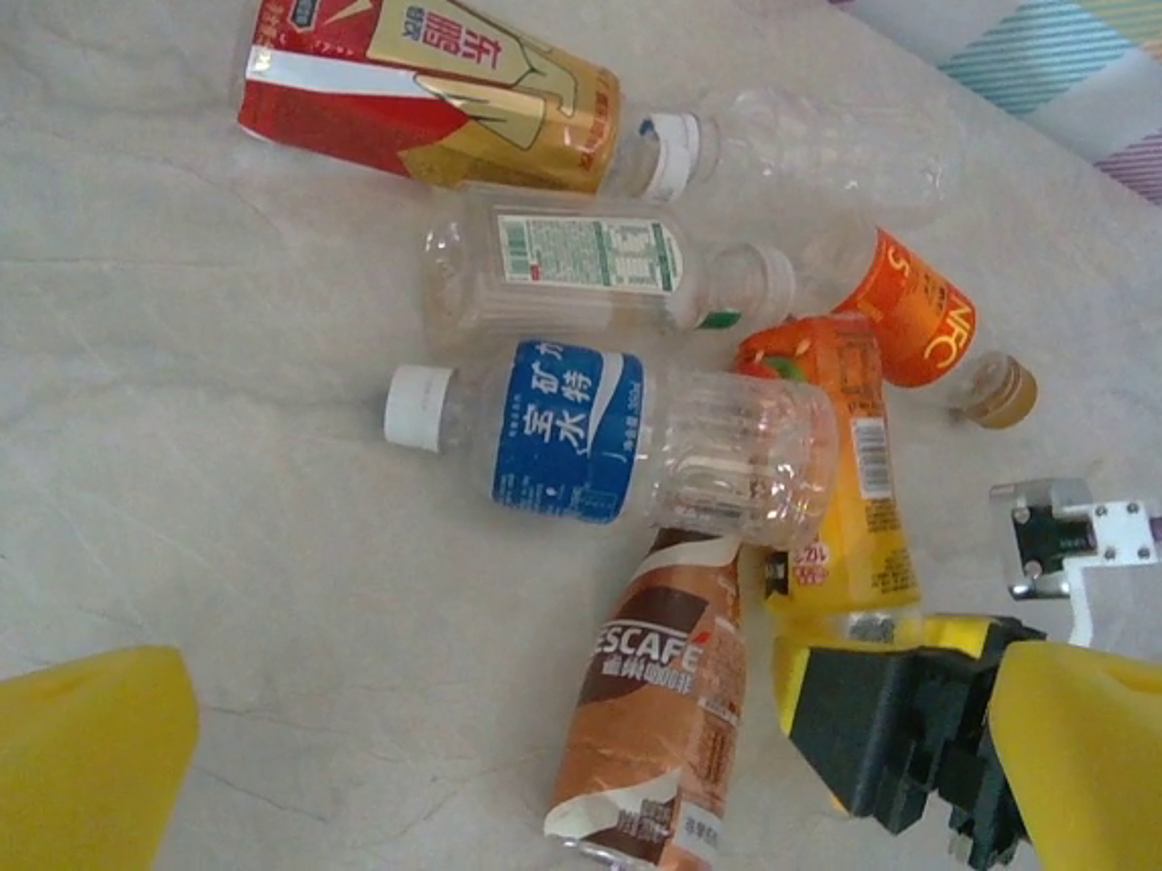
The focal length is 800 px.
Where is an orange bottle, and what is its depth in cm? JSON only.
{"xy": [913, 313], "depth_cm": 37.8}
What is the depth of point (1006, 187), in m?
0.545
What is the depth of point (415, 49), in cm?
27.9
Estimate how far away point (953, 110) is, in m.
0.540
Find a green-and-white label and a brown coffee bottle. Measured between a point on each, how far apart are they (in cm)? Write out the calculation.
Green-and-white label: at (577, 262), depth ≈ 29.6 cm
Brown coffee bottle: at (659, 707), depth ≈ 26.9 cm
Gap across the image ≈ 15.7 cm
Depth gap = 29.6 - 26.9 = 2.7 cm
Distance = √(gap across the image² + depth gap²) = √(15.7² + 2.7²) = 15.9 cm
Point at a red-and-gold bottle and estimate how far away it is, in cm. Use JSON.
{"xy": [425, 80], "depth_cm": 28.1}
